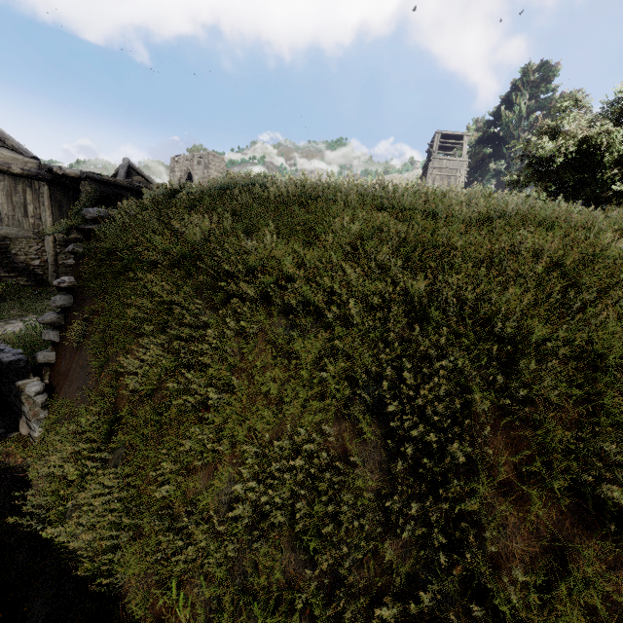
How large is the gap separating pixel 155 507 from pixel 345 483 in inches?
49.5

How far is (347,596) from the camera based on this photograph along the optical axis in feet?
4.84

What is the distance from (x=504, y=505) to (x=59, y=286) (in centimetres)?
526

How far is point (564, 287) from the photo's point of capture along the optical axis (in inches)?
68.1

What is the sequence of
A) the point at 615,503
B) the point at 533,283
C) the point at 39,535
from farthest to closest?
1. the point at 39,535
2. the point at 533,283
3. the point at 615,503

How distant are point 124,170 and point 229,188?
22.8 metres

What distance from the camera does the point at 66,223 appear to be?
433 cm

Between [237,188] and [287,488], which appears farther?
[237,188]

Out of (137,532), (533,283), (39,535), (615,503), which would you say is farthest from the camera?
(39,535)

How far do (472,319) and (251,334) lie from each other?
1.45 m

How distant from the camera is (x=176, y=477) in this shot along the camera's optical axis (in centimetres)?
204

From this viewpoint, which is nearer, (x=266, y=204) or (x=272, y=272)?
(x=272, y=272)

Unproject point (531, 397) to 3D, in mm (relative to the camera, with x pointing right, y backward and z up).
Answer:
(1104, -1560, -431)

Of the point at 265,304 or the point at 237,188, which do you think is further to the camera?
the point at 237,188

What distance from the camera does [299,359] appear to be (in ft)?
7.07

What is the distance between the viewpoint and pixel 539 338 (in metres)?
1.62

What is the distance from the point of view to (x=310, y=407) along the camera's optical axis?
1908mm

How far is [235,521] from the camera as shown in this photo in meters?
1.80

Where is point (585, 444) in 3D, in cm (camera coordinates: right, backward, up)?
(126, -143, -61)

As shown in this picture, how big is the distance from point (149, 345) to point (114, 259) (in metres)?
1.45

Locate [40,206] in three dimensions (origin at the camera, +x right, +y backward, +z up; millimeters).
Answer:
(-11640, -13375, 4493)

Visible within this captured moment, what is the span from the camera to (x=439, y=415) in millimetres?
1669

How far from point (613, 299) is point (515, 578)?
4.62ft
